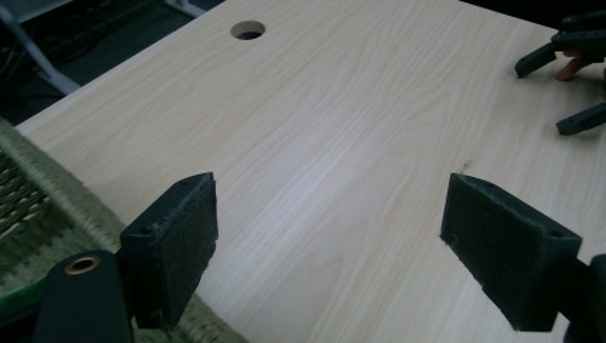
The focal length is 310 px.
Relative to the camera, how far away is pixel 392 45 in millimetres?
415

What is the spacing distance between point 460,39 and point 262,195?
354 millimetres

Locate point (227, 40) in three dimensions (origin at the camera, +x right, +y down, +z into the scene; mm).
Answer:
(-101, -179, 423)

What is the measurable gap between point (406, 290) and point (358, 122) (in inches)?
6.93

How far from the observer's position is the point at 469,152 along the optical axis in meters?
0.311

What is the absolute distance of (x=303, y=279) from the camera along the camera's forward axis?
0.241 m

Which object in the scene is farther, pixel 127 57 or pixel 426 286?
pixel 127 57

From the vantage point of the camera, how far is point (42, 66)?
1.314 m

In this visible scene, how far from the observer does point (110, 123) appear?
0.337 m

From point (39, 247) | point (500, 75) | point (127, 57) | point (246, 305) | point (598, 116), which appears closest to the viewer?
point (246, 305)

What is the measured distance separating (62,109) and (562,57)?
0.618m

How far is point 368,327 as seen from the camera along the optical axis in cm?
22.1

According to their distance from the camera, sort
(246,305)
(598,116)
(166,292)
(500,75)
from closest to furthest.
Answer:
(166,292)
(246,305)
(598,116)
(500,75)

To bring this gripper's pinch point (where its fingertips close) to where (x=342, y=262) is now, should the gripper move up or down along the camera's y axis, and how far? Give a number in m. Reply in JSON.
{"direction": "down", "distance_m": 0.067}

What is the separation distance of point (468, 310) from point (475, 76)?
0.925 feet

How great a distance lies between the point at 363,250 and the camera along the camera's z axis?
0.830 feet

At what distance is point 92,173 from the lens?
30.0 centimetres

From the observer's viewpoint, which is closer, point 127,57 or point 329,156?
point 329,156

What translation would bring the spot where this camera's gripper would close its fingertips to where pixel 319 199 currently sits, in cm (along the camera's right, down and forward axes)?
(0.6, 1.9, 16.8)

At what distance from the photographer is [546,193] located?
28.2cm

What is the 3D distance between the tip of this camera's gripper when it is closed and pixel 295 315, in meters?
0.152

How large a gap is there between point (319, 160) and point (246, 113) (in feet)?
0.336

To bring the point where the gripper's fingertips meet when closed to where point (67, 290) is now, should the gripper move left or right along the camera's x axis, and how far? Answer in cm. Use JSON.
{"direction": "left", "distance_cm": 5.3}

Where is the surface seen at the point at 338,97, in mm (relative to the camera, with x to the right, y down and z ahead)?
(42, -84, 356)

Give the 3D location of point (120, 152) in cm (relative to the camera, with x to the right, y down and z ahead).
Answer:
(-18.5, -1.9, 31.5)

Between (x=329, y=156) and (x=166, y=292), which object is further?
(x=329, y=156)
